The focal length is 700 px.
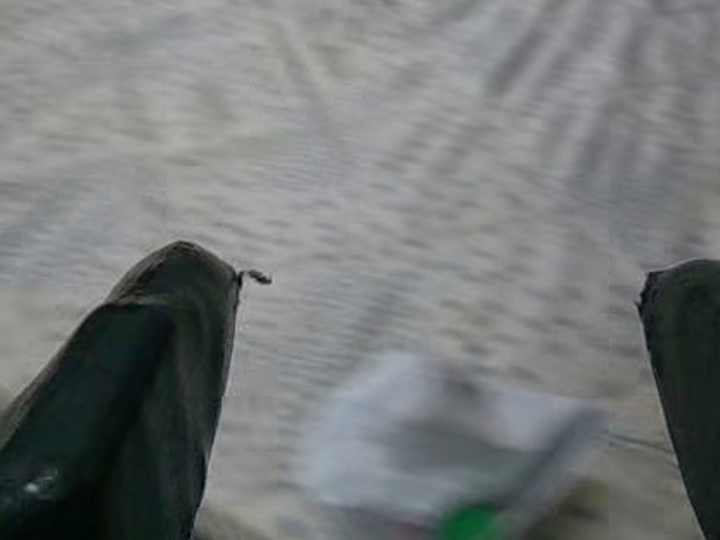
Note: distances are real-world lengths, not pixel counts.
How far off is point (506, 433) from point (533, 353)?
7.6 cm

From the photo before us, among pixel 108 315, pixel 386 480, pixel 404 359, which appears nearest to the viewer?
pixel 108 315

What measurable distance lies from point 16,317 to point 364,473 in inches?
6.09

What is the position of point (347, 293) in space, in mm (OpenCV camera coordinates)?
(-5, 10, 295)

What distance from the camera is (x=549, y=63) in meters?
0.449

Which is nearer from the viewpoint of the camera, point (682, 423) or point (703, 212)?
point (682, 423)

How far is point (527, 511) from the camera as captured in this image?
209 mm

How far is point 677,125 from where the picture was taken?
15.80 inches

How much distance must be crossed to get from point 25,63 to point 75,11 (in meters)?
0.074

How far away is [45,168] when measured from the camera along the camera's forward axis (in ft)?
1.153

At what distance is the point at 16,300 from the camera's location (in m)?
0.288

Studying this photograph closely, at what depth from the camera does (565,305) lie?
0.293 m

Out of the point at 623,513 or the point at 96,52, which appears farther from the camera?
the point at 96,52

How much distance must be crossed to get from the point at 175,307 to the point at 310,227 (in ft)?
0.814

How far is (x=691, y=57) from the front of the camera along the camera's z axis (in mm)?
464

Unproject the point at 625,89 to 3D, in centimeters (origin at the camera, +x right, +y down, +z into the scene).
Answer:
(16.5, -11.3, 42.9)

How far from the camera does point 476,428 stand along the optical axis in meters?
0.203

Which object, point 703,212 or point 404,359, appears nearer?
point 404,359

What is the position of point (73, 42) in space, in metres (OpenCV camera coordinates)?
(-0.181, -0.144, 0.447)

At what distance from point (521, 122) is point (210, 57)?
0.196 m

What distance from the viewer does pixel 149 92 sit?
0.406 meters

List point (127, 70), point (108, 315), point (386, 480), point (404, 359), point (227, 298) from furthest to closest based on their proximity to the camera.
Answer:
point (127, 70), point (404, 359), point (386, 480), point (227, 298), point (108, 315)

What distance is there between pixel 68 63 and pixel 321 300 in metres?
0.252
